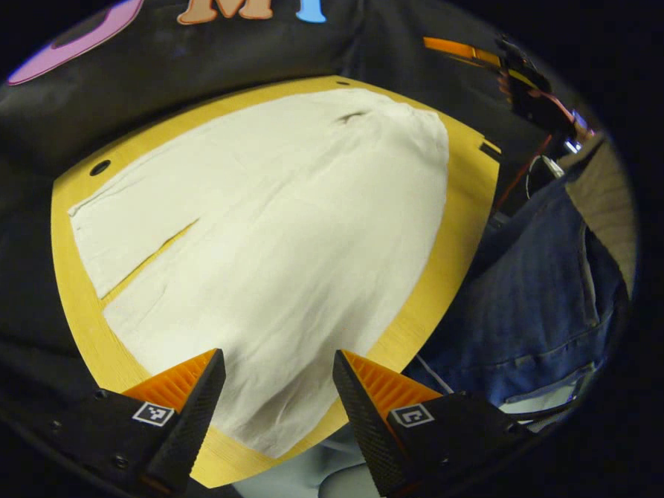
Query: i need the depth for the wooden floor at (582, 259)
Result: not in frame
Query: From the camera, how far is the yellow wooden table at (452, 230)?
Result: approximately 302 millimetres
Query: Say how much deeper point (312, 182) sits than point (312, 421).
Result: approximately 157 millimetres
